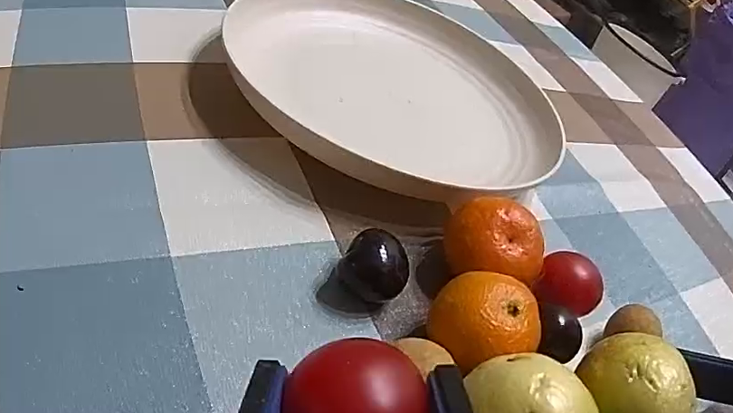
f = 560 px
Q1. What's the grasp width for the dark round fruit at 374,273?
[A] 8.5 cm
[B] 2.4 cm
[C] 4.5 cm
[D] 1.3 cm
A1. [B] 2.4 cm

Q2. Quick one: depth of the dark round fruit at 374,273?
[A] 19.2 cm
[B] 5.3 cm
[C] 10.0 cm
[D] 2.7 cm
A2. [A] 19.2 cm

Q3. Between the cream plate at 369,81 and the small red tomato at 570,282, how far is it?
[A] 25.1 cm
[B] 16.1 cm
[C] 38.9 cm
[D] 60.4 cm
A3. [B] 16.1 cm

